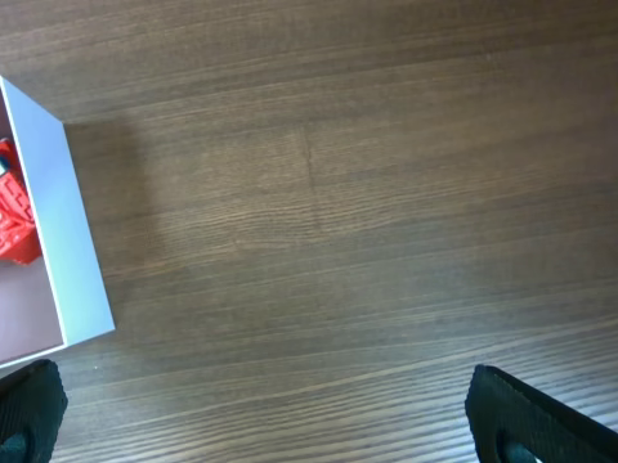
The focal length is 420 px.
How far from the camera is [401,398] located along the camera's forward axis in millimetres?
362

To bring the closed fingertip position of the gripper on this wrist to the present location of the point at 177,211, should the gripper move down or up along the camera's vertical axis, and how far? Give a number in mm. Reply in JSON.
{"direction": "up", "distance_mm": 52}

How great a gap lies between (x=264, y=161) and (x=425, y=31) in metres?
0.197

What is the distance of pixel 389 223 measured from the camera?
14.87 inches

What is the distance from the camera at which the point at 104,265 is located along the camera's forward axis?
34.4 cm

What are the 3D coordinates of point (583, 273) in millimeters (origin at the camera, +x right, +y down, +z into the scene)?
(241, 37, 394)

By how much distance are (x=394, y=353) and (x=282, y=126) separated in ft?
0.724

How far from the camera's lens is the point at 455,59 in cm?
40.3

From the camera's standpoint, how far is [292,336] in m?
0.357

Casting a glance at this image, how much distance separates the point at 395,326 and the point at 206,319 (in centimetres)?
16.2

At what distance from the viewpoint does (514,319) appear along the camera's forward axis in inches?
15.02

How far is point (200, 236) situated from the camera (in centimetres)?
35.6

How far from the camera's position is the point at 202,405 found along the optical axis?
34.1 centimetres

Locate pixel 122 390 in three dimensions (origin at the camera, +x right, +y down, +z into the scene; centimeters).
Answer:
(-15.6, 13.4, 33.5)

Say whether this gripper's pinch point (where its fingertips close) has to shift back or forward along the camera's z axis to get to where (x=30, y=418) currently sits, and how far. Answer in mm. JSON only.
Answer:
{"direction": "back", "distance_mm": 18}

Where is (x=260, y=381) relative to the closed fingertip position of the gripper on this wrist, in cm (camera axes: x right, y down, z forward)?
(-3.1, 9.2, 25.5)

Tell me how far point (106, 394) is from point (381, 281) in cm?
25.3

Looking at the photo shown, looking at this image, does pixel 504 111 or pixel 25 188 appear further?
pixel 504 111

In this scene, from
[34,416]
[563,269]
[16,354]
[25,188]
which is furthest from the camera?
[563,269]

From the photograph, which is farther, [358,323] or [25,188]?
[358,323]

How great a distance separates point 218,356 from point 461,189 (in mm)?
259

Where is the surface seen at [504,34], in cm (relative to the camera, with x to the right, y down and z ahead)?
(18.2, -18.6, 41.2)

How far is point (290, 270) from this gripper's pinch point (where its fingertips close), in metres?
0.268

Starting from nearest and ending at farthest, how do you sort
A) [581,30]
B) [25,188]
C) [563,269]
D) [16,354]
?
[25,188] → [16,354] → [563,269] → [581,30]

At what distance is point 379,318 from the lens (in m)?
0.367

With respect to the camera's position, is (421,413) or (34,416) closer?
(34,416)

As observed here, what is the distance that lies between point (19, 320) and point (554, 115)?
51.1 centimetres
